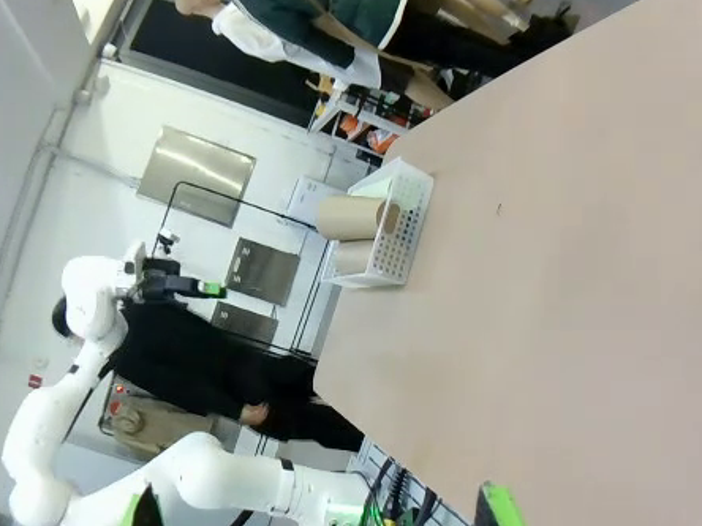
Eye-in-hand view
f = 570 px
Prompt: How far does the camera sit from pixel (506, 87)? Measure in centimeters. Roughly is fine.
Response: I'd estimate 81 centimeters.

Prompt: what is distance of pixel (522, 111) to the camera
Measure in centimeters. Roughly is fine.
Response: The depth is 74 centimeters.

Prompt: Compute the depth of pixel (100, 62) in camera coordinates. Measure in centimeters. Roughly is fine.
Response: It's 389 centimeters away.

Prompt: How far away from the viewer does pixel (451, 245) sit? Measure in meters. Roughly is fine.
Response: Its depth is about 0.82 meters.

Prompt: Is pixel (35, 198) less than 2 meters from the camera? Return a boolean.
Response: False

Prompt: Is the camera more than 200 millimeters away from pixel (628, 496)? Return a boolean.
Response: True

